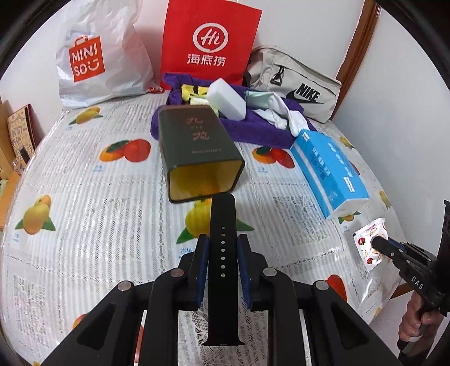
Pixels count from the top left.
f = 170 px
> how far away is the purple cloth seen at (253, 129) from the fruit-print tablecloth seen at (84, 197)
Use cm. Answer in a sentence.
The purple cloth lies at a distance from the fruit-print tablecloth of about 27.6 cm.
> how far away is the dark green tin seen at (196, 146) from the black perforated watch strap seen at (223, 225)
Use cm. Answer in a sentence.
The dark green tin lies at a distance from the black perforated watch strap of about 8.4 cm.
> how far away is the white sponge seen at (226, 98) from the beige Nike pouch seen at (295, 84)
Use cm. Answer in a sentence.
The white sponge lies at a distance from the beige Nike pouch of about 27.7 cm.
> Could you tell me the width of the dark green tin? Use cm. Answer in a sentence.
The dark green tin is roughly 7.8 cm across.
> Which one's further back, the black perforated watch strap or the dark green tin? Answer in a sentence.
Of the pair the black perforated watch strap and the dark green tin, the one farther out is the dark green tin.
